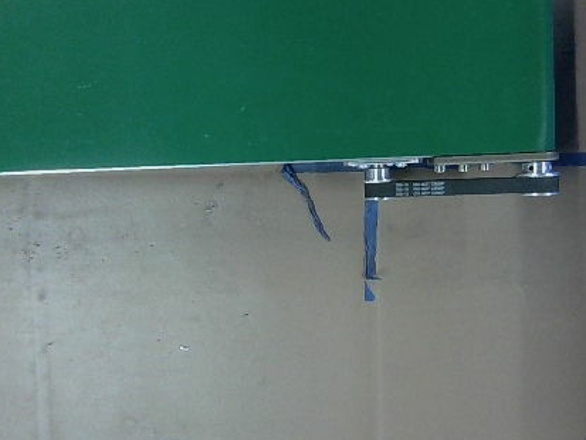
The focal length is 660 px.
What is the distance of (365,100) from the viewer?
41.0 centimetres

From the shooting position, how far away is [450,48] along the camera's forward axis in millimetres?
406

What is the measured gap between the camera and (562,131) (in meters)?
0.474

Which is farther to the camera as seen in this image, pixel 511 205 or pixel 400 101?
pixel 511 205

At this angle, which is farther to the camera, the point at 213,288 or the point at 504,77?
the point at 213,288

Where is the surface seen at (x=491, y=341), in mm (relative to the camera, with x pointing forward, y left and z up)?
(489, -149, -91)

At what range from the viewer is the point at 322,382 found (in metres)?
0.498

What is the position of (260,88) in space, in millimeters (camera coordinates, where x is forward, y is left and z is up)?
(413, 20, 82)

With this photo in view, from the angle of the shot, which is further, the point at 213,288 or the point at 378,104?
the point at 213,288

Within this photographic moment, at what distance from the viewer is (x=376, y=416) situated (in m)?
0.498

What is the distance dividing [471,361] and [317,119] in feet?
0.727

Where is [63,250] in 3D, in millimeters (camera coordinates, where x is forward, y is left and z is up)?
(499, 170, -23)

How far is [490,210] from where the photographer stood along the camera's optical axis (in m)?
0.482

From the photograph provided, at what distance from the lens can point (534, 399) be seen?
1.611 ft

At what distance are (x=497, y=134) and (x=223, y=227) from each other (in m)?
0.207

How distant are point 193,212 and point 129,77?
11.6 cm

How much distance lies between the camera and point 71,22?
0.416m

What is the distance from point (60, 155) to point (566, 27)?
36.0cm

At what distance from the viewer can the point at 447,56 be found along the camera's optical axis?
406 mm

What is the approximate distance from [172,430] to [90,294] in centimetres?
12.0

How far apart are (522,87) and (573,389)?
0.238m
